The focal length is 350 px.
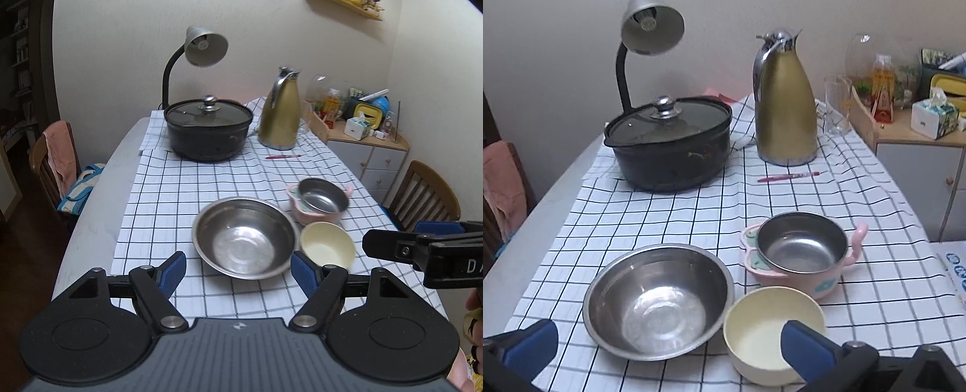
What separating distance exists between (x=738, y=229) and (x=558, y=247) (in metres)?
0.317

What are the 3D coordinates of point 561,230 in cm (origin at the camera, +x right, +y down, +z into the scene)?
(-30.8, 6.1, 60.1)

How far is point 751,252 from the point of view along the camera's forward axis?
0.425m

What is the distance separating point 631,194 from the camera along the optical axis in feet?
2.259

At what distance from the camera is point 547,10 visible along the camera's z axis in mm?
897

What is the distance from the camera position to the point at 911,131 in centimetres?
80.1

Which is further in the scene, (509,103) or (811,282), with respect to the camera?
(509,103)

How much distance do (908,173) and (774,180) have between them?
0.401m

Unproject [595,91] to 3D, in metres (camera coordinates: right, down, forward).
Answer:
(-0.411, -0.360, 1.055)

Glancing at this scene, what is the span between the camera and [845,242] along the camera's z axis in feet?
1.369

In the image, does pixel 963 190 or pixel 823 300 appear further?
pixel 963 190

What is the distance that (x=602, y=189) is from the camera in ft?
2.304

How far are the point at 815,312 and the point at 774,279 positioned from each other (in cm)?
6.4

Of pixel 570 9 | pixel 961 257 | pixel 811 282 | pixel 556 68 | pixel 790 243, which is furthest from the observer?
pixel 556 68

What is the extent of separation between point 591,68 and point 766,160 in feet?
2.188

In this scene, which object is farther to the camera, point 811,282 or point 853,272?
point 853,272

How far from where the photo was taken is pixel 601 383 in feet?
1.112

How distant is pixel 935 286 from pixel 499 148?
129.1cm

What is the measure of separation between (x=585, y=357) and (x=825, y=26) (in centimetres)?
103.5

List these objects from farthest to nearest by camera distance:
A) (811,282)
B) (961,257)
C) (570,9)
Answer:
1. (570,9)
2. (961,257)
3. (811,282)

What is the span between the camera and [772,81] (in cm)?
65.5

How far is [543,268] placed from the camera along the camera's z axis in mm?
514

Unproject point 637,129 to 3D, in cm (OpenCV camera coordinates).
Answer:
(-16.9, -13.6, 66.6)
